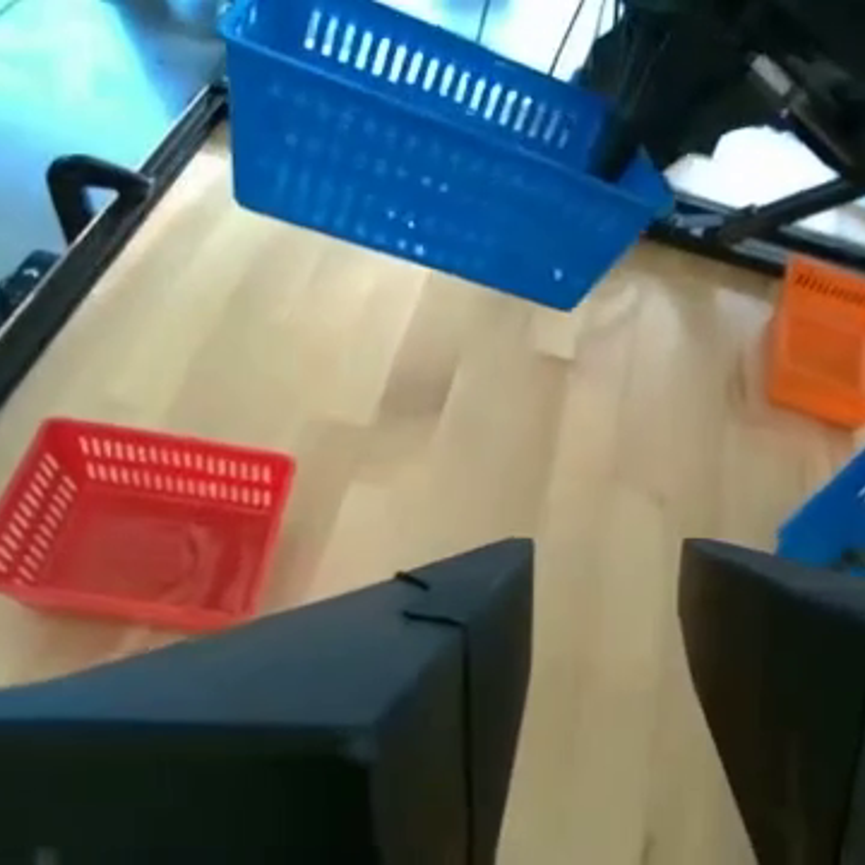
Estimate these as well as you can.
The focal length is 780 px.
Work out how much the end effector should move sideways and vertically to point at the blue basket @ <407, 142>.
left by 58 millimetres and up by 60 millimetres

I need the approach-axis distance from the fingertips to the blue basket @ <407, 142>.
200 millimetres

